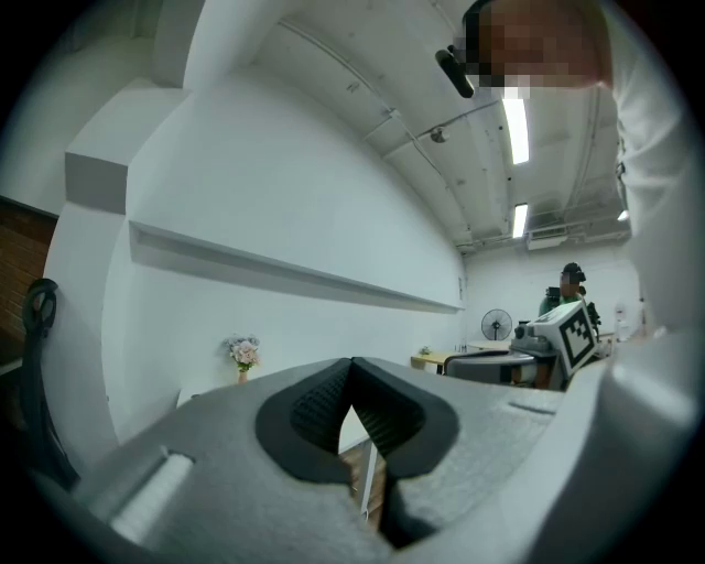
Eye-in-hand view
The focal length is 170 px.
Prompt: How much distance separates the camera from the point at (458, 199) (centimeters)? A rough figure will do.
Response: 270 centimeters.

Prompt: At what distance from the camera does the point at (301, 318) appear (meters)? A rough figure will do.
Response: 1.05 meters.

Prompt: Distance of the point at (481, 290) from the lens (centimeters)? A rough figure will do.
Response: 387 centimeters.

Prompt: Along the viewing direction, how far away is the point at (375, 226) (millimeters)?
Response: 1473 millimeters.

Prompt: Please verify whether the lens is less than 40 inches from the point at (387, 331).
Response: No.

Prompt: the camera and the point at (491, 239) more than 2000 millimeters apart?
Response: Yes.

